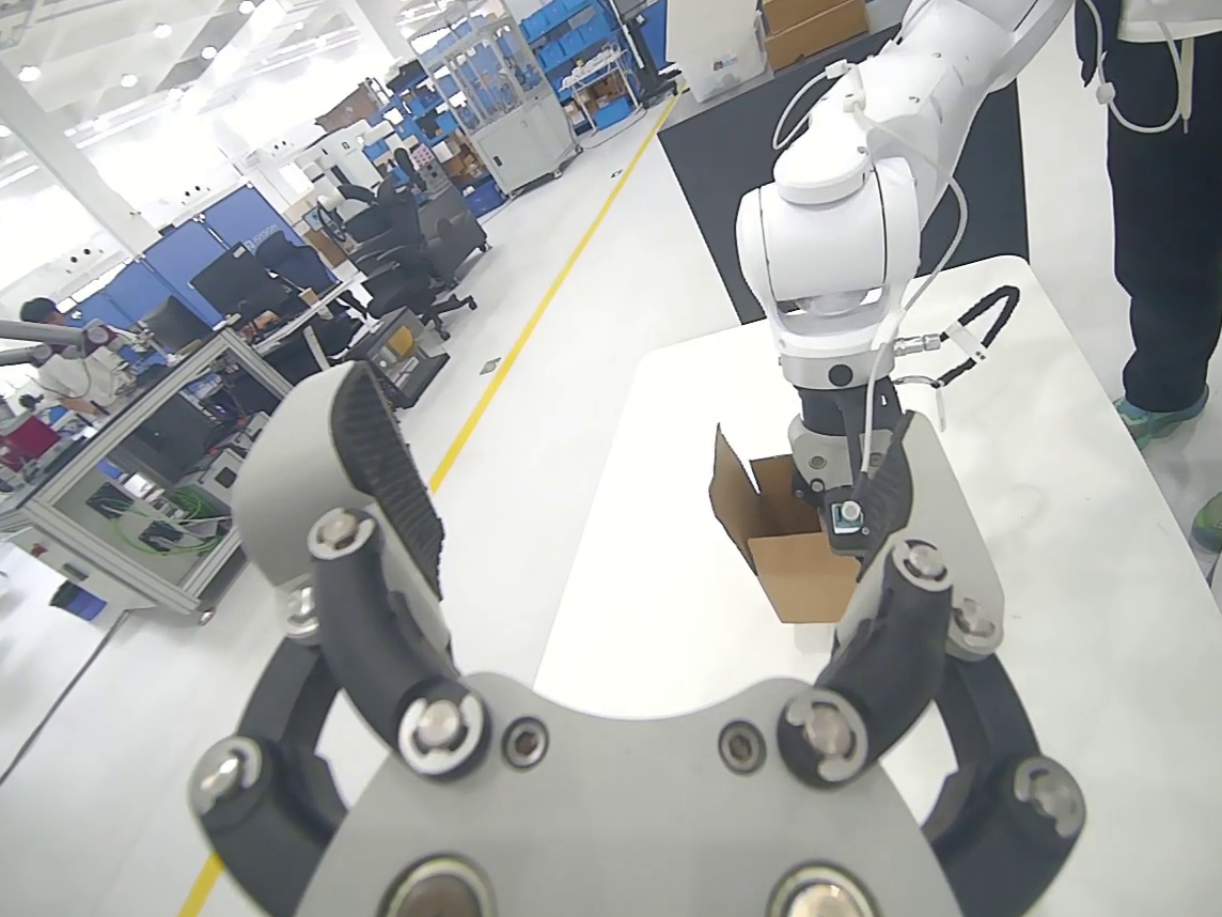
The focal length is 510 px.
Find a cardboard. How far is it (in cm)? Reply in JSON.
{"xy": [843, 22], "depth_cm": 102.9}
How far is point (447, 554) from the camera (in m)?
1.871
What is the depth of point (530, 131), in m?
5.830
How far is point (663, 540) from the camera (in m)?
0.620
